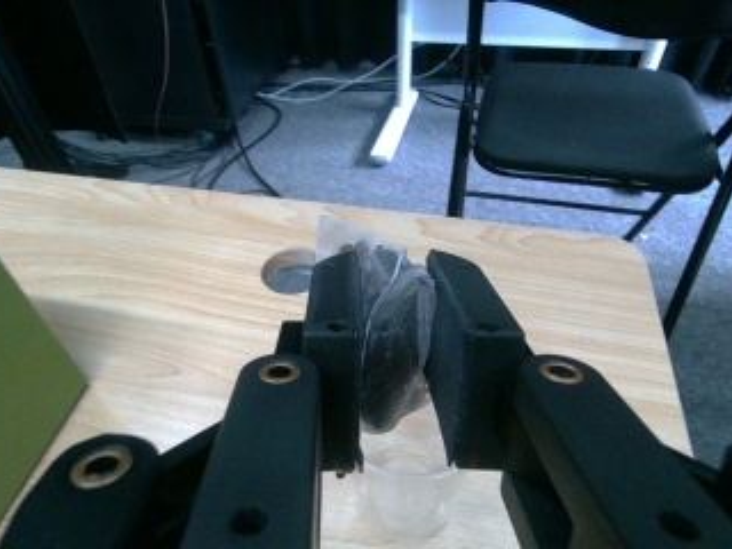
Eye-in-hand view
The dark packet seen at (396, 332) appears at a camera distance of 98 millimeters.
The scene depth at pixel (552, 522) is 66 millimeters.
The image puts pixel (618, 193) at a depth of 1400 millimeters.
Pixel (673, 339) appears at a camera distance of 1069 millimeters.
